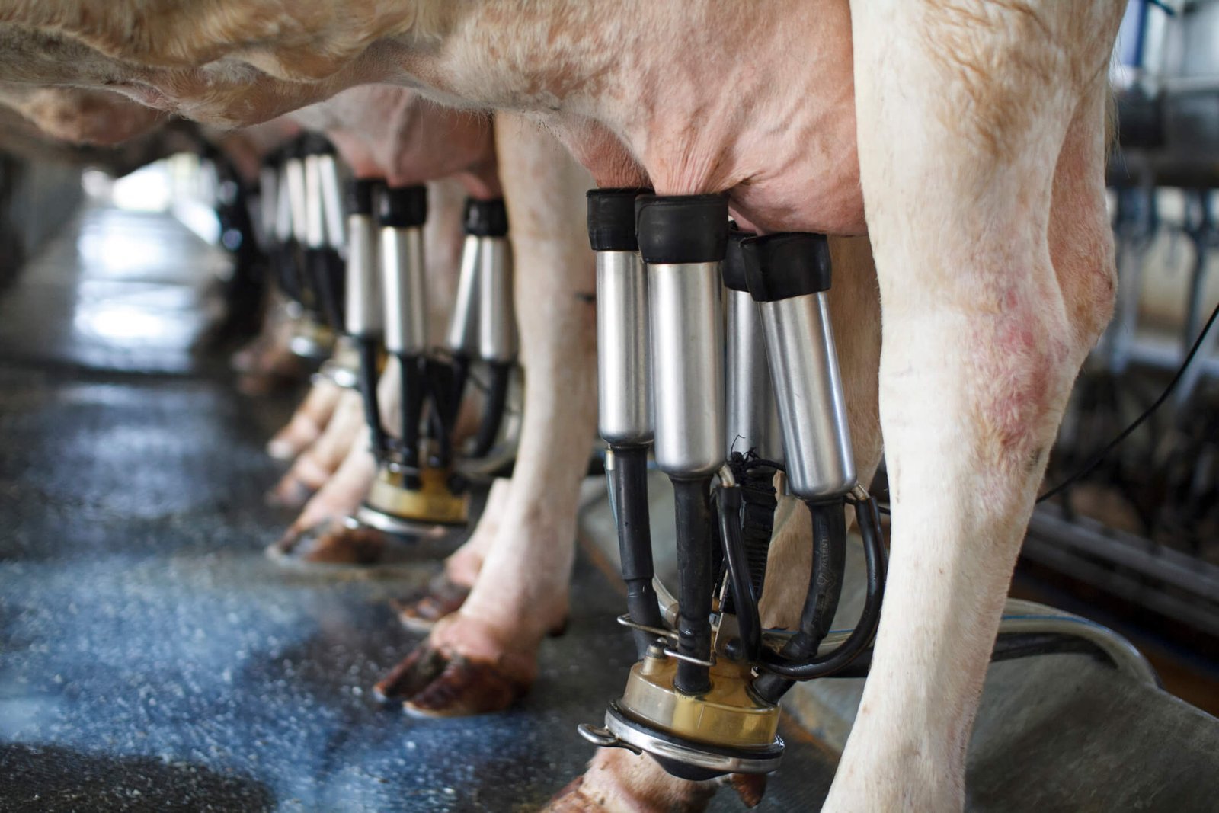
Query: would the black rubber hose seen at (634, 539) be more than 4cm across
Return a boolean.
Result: False
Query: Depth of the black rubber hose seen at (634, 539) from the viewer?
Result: The camera's distance to the black rubber hose seen at (634, 539) comes out to 110.3cm.
